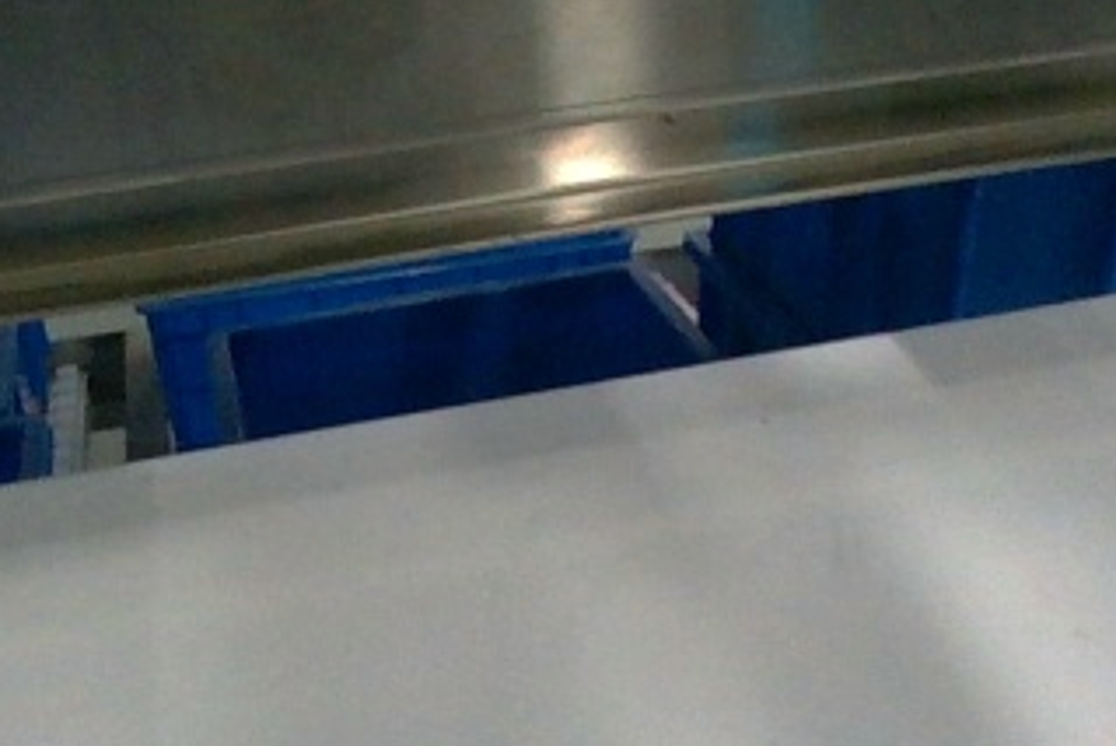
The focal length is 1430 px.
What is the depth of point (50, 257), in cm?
36.3
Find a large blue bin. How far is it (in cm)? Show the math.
Pixel: (239, 341)
Endpoints: (163, 378), (663, 294)
Size in the image = √((663 − 163)² + (378 − 294)²) = 507 px
True size ≈ 36.7 cm
Depth = focal length × true size ÷ size in the image = 1430 × 36.7 ÷ 507 = 103.5 cm
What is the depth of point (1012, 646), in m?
0.380
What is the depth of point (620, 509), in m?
0.426
